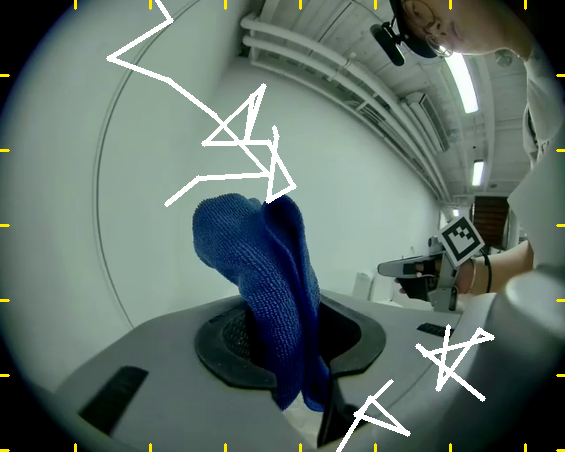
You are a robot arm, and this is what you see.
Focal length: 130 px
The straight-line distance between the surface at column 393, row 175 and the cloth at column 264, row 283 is 253.7 cm.
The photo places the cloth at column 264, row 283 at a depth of 7.1 cm.
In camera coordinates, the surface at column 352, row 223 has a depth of 145.4 cm.
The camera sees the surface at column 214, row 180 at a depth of 91.2 cm.
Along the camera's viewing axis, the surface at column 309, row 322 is 7.2 cm out.
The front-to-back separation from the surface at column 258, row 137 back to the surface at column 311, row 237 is 26.3 cm.
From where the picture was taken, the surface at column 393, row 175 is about 172.5 cm away.
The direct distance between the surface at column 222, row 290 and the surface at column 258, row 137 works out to 130.9 cm.
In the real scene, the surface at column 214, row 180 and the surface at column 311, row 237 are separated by 96.3 cm, point to point.
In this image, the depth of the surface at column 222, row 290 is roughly 97.6 cm.
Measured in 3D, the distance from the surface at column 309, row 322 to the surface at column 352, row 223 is 158.1 cm.
